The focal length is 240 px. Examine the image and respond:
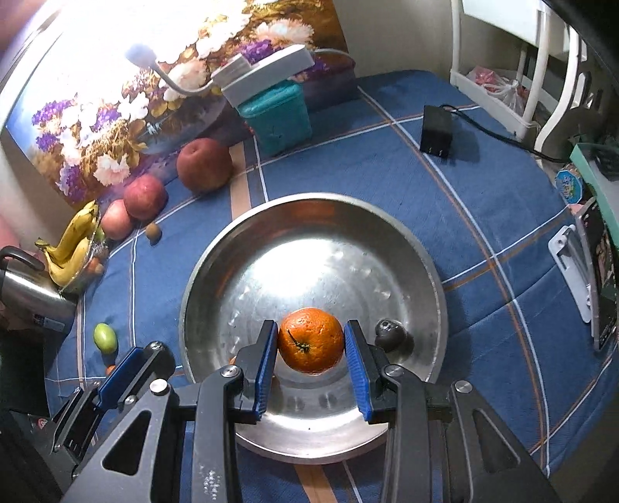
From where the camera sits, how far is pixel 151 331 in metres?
0.244

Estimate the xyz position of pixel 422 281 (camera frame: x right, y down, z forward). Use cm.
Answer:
(8.9, 1.2, 16.9)

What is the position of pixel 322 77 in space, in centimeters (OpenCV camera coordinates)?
(2.1, -28.0, 27.2)

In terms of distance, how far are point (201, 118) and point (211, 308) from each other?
0.914 ft

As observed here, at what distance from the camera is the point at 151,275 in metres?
0.274

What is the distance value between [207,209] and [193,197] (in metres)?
0.049

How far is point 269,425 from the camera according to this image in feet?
0.552

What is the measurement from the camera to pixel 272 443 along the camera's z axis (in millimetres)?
148

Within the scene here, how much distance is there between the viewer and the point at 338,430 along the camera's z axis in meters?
0.155

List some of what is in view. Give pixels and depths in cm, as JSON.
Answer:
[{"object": "orange", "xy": [310, 339], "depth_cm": 10.9}, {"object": "bowl", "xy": [317, 240], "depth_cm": 22.8}]

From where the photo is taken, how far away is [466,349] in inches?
6.27

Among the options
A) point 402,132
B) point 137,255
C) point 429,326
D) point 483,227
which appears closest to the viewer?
point 429,326

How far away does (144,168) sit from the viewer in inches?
12.14

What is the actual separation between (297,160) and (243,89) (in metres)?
0.116

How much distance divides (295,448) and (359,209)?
8.06 inches

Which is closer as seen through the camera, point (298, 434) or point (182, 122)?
point (298, 434)

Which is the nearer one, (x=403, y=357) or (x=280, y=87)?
(x=403, y=357)

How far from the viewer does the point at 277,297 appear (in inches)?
8.71
